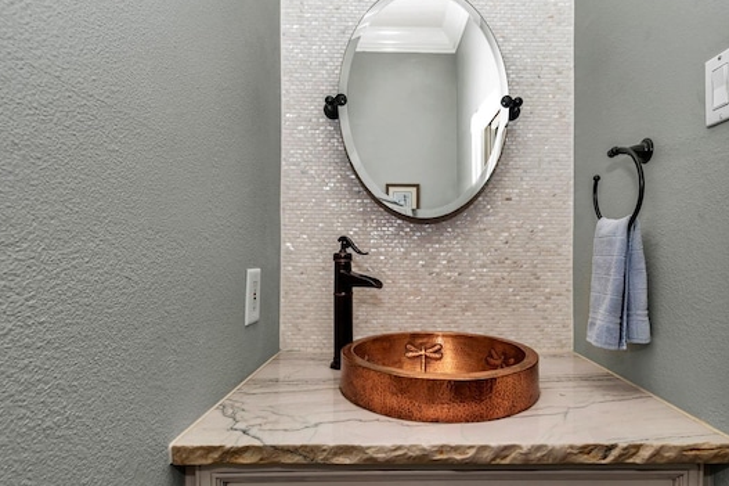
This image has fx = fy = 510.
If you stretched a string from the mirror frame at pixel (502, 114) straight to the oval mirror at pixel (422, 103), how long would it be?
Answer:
21.4 cm
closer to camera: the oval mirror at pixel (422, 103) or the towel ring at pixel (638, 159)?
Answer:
The towel ring
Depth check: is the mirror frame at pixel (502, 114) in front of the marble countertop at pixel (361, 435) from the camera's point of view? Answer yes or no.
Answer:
No
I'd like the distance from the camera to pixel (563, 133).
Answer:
137.8 cm
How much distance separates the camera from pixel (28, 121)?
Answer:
56.9 cm
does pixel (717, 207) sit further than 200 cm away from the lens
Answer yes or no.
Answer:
No
